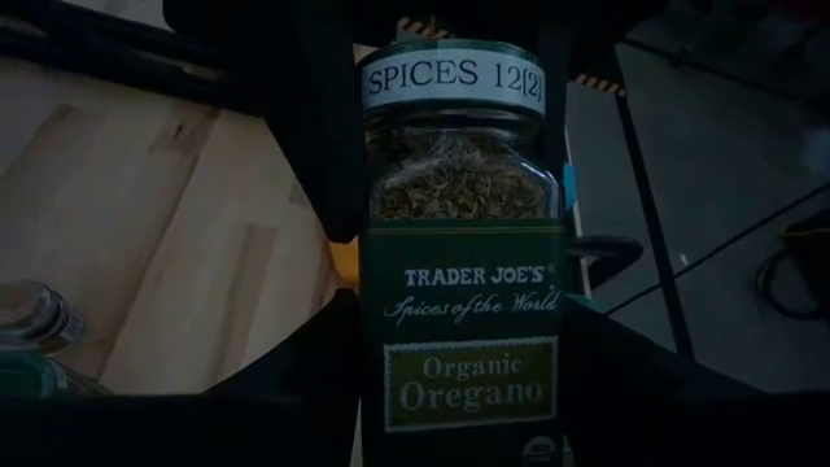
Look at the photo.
Quick check: is the hand left or right of the green-lidded jar at <42, 323> in the frame?
Answer: right
In the camera view, which way is the green-lidded jar at <42, 323> from the small jar at <454, 90>: left or right?
Answer: left
is the green-lidded jar at <42, 323> farther from the camera than the small jar at <454, 90> or closer? one word please
Answer: farther
